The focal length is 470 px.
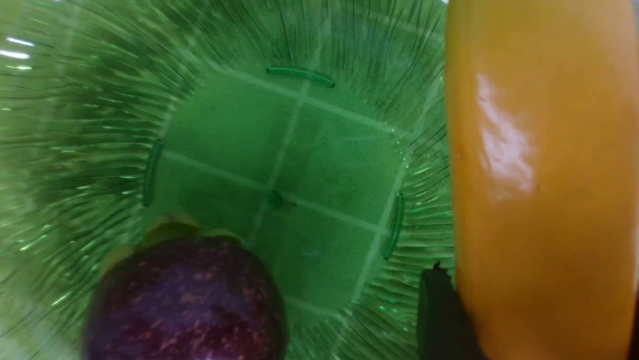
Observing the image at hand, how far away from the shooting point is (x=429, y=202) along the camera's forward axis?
7.58 inches

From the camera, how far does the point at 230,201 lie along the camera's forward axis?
7.62 inches

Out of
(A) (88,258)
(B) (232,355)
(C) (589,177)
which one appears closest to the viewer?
(C) (589,177)

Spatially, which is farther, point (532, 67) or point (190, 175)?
point (190, 175)

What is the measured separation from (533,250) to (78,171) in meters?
0.176

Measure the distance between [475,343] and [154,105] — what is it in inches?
6.26

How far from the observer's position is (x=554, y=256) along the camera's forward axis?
0.282 ft

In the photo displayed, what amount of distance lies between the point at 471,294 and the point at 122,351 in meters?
0.086

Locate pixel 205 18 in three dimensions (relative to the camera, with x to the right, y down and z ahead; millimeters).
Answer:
(-46, -65, 193)

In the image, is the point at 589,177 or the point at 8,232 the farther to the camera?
the point at 8,232

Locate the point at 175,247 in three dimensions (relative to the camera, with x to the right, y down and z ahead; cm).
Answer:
(-4.1, 1.9, 13.4)

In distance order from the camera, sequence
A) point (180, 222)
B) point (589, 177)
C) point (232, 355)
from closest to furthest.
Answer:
point (589, 177) < point (232, 355) < point (180, 222)

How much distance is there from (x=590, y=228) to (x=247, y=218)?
0.135 m

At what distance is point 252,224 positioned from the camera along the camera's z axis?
19.4cm

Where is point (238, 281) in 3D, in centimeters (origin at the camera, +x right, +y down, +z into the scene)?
(-2.2, 2.8, 12.9)

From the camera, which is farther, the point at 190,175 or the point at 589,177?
the point at 190,175

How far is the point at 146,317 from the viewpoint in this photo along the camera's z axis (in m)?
0.120

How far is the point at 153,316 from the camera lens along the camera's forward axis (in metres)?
0.119

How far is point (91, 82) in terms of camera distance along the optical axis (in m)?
0.193

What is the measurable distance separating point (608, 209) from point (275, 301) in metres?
0.088

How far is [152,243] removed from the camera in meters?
0.152

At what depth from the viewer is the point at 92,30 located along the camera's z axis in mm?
188

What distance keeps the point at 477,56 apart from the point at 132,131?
151 mm
